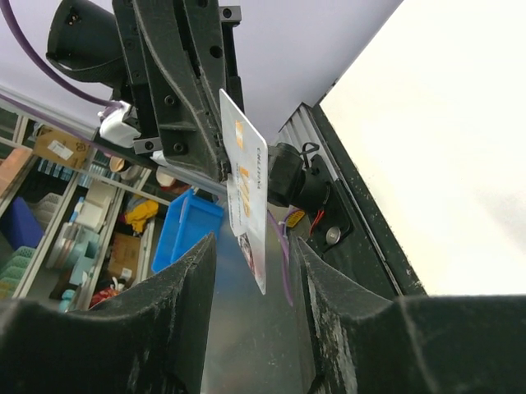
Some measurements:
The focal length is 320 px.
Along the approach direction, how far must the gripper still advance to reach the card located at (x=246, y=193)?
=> Roughly 2.0 cm.
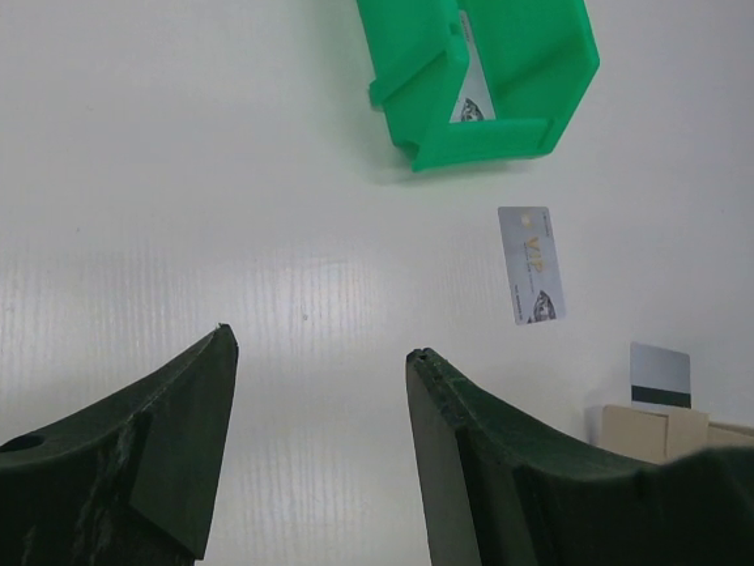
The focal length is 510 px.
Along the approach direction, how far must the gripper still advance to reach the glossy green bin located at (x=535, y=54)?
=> Roughly 25.9 cm.
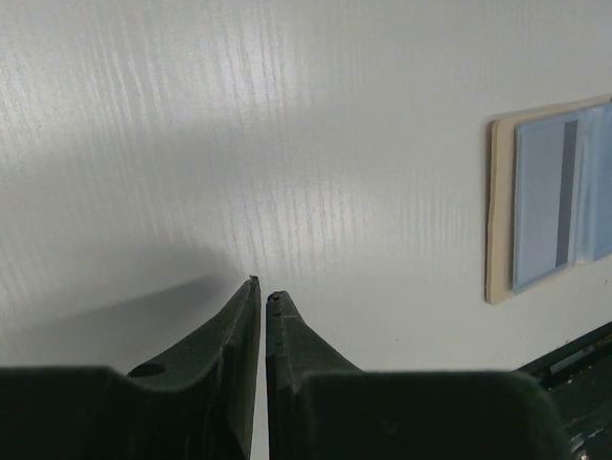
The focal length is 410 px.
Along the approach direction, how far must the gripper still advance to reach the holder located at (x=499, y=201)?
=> Roughly 7.7 cm.
